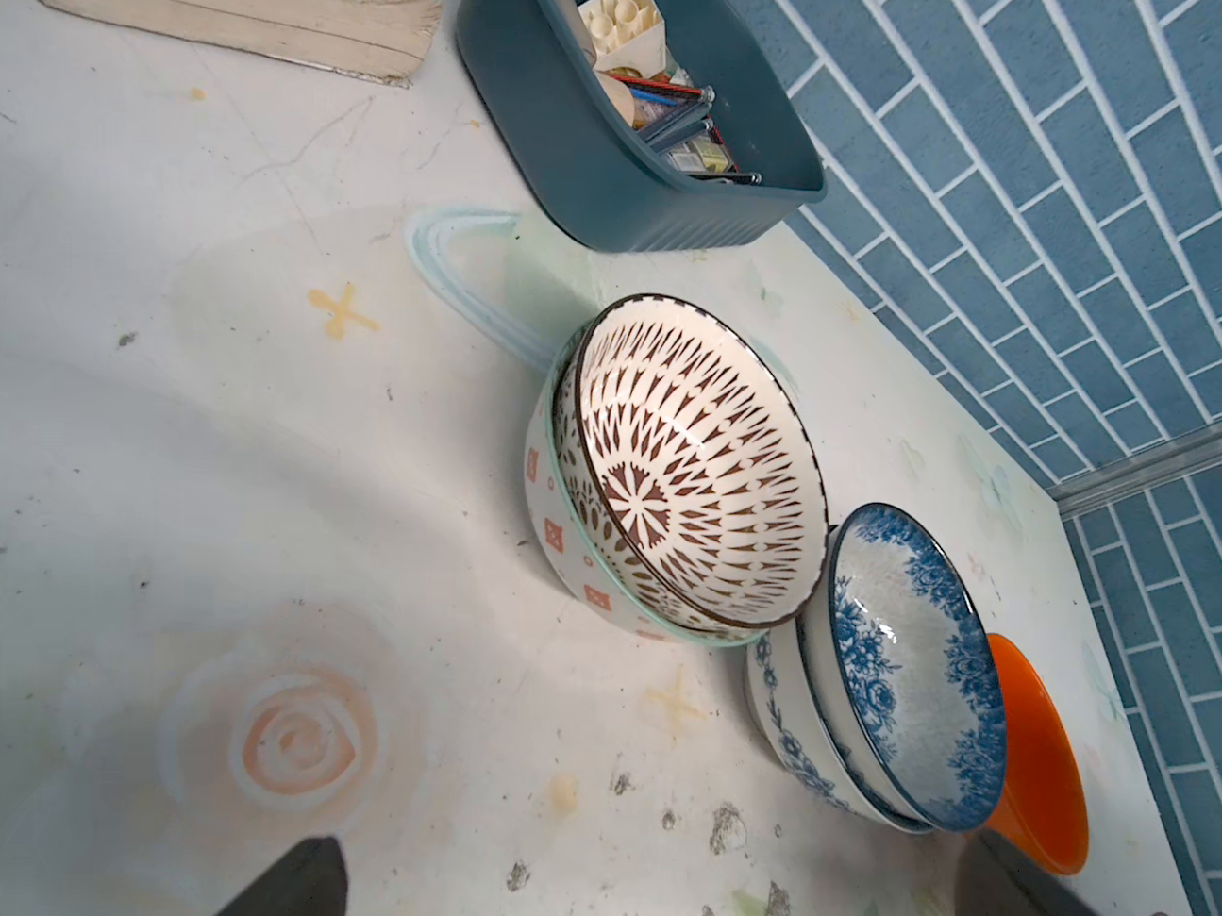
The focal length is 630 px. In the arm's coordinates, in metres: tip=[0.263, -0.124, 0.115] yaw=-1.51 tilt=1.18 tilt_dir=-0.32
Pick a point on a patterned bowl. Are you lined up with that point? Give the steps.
Patterned bowl: at (896, 642)
Spot straight below the gripper: (362, 870)
Offset right in the image ~ 0.220 m
Offset up in the image ~ 0.094 m
Image right, in the arm's axes = (cos(yaw), sin(yaw)) = (cos(-1.51), sin(-1.51)) = (0.061, -0.998)
Image up, in the arm's axes = (-sin(yaw), cos(yaw)) = (0.998, 0.061)
Move = offset right * image right + offset up * image up = 0.220 * (0.061, -0.998) + 0.094 * (0.998, 0.061) = (0.107, -0.214) m
New position = tip + move = (0.263, -0.124) + (0.107, -0.214) = (0.370, -0.338) m
Length of the move = sqrt(0.107**2 + (-0.214)**2) = 0.239 m
Lined up (within 0.02 m)? 0.239 >= 0.02, so no
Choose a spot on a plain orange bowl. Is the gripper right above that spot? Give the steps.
Plain orange bowl: at (1041, 811)
Spot straight below the gripper: (362, 870)
Offset right in the image ~ 0.318 m
Offset up in the image ~ 0.031 m
Image right, in the arm's axes = (cos(yaw), sin(yaw)) = (cos(-1.51), sin(-1.51)) = (0.061, -0.998)
Image up, in the arm's axes = (-sin(yaw), cos(yaw)) = (0.998, 0.061)
Move = offset right * image right + offset up * image up = 0.318 * (0.061, -0.998) + 0.031 * (0.998, 0.061) = (0.050, -0.315) m
New position = tip + move = (0.263, -0.124) + (0.050, -0.315) = (0.313, -0.439) m
Length of the move = sqrt(0.050**2 + (-0.315)**2) = 0.319 m
Lined up (within 0.02 m)? 0.319 >= 0.02, so no
